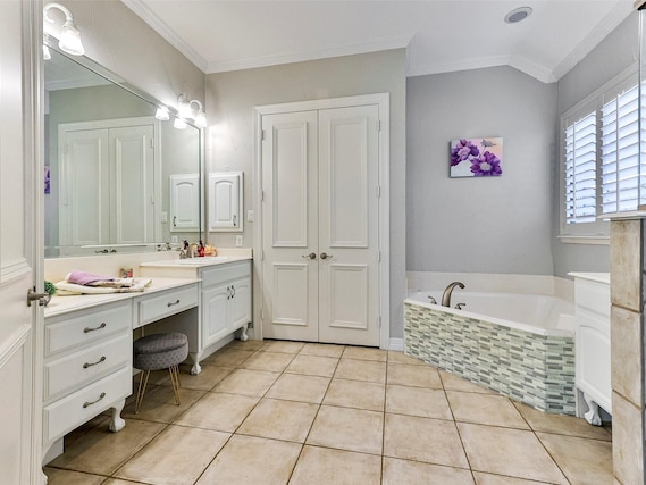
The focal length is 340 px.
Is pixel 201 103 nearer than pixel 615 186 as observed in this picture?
No

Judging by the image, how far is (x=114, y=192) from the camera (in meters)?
2.35

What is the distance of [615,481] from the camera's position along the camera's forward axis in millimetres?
1234

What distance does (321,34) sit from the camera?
10.1 feet

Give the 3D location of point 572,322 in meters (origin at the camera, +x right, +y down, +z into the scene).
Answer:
(1.99, 0.64, 2.79)

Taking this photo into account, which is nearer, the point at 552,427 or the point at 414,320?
the point at 552,427

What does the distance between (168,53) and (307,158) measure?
1561 mm

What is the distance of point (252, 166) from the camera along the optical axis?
3473 millimetres

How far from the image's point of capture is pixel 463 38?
10.4 ft

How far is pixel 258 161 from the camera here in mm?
3443

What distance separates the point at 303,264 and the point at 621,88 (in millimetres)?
2825

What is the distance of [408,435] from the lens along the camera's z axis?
1854 mm

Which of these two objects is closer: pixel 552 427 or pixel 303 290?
pixel 552 427

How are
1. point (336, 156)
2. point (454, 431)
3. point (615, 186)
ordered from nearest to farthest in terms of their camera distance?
point (454, 431) → point (615, 186) → point (336, 156)

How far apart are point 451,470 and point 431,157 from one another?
298cm

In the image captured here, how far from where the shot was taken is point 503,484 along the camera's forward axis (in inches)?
59.2

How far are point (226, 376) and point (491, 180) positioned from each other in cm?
319

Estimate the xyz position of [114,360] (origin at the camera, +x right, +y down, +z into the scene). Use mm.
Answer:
(-1113, 627, 1738)

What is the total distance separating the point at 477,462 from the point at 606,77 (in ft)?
9.79

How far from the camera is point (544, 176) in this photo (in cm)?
351

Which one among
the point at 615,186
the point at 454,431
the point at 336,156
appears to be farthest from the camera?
the point at 336,156

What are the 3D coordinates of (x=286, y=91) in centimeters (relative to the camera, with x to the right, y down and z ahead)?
(-38, -154, 342)

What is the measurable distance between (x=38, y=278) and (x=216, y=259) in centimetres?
196
